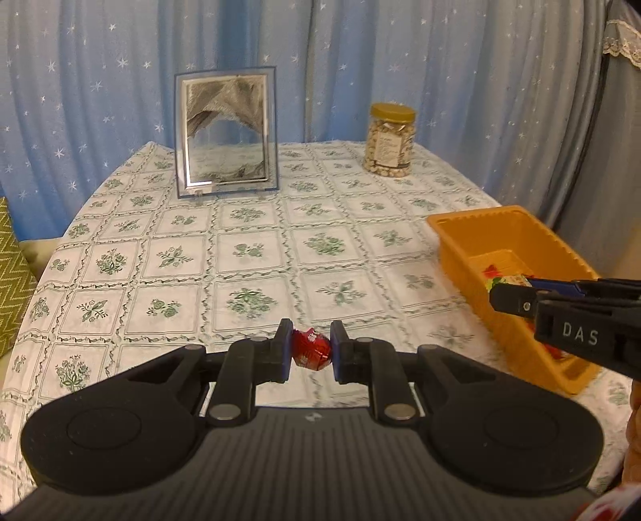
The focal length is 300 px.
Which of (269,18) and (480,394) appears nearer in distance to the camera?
(480,394)

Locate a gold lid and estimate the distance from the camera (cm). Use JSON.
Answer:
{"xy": [393, 113], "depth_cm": 51.5}

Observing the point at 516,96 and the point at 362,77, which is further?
the point at 516,96

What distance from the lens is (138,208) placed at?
0.455 meters

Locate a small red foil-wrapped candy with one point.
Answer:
[311,353]

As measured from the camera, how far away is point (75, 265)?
337mm

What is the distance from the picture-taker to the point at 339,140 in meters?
0.769

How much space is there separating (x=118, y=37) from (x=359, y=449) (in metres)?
0.877

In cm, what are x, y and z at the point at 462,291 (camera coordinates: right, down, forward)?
(18.2, 4.6, 32.9)

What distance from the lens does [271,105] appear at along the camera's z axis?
0.451 metres

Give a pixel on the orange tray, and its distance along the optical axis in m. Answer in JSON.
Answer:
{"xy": [477, 225], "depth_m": 0.373}

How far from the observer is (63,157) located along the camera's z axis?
0.609 metres

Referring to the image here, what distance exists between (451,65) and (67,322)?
1.111m

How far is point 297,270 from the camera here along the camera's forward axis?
1.185 ft

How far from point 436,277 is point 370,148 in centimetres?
33.4

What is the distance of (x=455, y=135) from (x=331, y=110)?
469 millimetres

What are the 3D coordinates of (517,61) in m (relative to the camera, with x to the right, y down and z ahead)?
(0.723, -0.677, 0.705)

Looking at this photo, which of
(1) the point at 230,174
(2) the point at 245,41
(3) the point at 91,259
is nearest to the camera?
(3) the point at 91,259

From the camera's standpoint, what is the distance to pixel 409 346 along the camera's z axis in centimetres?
27.8

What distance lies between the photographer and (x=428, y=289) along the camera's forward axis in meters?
0.341
